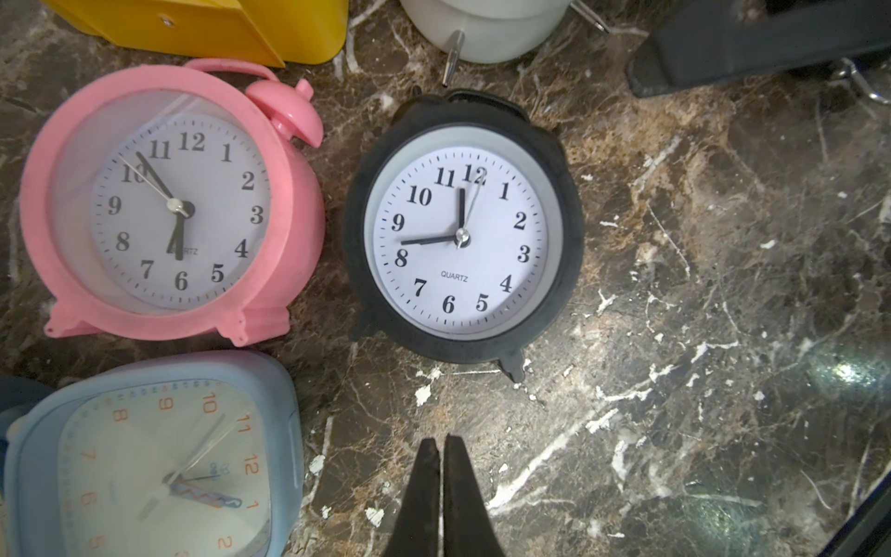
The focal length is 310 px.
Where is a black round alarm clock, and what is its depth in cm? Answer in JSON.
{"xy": [465, 223], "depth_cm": 14.1}
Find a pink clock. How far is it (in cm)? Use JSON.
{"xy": [171, 202], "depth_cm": 13.4}
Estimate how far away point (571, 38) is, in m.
0.179
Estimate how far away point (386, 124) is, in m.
0.170
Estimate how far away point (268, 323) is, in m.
0.135
